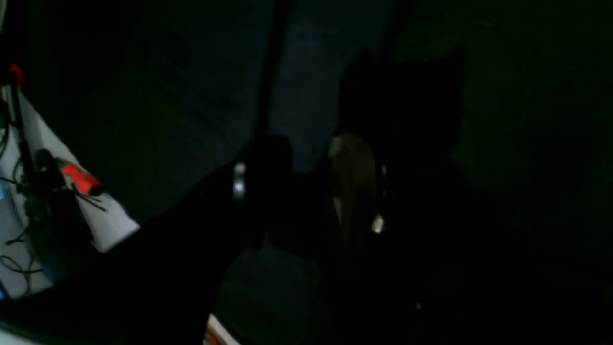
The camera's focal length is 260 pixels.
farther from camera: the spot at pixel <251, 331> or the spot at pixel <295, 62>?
the spot at pixel <251, 331>
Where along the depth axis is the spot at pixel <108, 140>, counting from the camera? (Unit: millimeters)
254 millimetres
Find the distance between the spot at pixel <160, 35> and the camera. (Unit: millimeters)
152 millimetres
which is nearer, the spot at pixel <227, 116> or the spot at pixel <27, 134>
the spot at pixel <227, 116>
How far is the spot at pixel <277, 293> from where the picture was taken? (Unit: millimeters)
188 millimetres
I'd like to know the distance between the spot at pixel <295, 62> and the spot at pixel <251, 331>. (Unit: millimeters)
222 millimetres
